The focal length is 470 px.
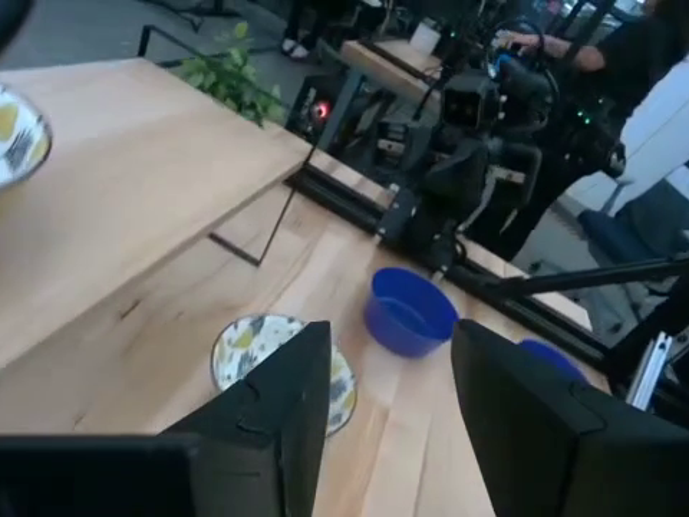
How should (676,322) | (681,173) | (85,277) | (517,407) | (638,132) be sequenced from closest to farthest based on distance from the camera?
1. (517,407)
2. (85,277)
3. (676,322)
4. (681,173)
5. (638,132)

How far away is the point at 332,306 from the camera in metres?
0.548

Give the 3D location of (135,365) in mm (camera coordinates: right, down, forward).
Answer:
(-169, 87, 378)

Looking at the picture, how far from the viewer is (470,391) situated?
9.4 centimetres

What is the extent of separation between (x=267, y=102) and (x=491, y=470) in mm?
596

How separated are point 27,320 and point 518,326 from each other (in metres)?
0.650

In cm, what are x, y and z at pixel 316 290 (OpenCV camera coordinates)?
(-3.3, 3.9, 55.6)

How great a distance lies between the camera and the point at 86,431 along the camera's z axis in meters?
0.322

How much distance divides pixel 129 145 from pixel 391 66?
1768 millimetres

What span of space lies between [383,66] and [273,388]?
6.497 feet

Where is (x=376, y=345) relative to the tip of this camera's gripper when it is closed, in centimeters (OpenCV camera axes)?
(2.5, 7.9, 42.0)

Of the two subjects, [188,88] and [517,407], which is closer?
[517,407]

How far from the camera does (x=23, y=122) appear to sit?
225mm

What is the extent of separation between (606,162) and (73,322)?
1.843 m

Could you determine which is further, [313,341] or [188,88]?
[188,88]

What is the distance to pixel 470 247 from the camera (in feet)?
2.713

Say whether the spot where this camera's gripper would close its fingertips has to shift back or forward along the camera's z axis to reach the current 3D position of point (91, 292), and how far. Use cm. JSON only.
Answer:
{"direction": "forward", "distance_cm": 12.3}

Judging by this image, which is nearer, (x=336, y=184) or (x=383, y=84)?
(x=336, y=184)

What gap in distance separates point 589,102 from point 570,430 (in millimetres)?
2123

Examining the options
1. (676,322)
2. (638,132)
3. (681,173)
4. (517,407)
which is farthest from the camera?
(638,132)

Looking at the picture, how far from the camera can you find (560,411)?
0.208ft

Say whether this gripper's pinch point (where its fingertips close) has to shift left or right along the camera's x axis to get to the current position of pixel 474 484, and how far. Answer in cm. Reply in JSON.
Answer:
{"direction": "right", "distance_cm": 11.1}

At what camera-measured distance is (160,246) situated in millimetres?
278

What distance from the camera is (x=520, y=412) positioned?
2.86 inches

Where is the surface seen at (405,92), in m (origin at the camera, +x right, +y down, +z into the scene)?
(0.246, -0.666, 1.868)

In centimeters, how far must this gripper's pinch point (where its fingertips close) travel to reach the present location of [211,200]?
26.0

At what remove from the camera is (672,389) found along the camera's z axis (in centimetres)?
71.2
